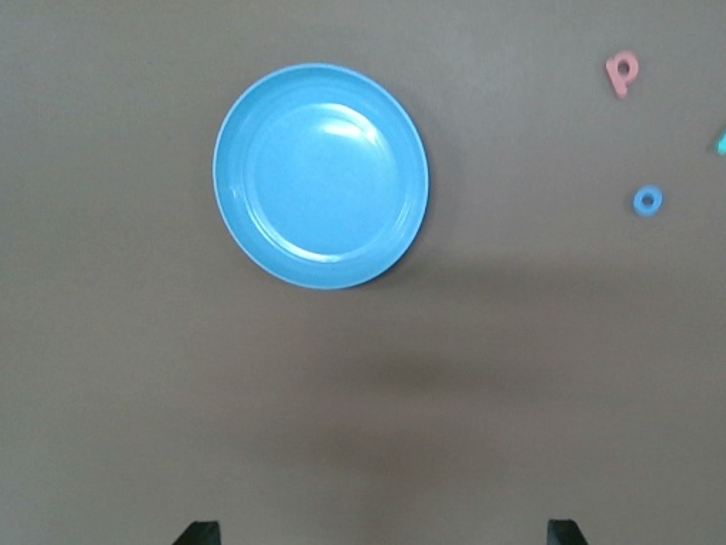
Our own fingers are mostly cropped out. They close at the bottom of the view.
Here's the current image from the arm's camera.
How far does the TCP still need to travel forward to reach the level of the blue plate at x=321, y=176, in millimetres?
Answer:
366 millimetres
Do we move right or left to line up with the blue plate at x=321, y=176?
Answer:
left
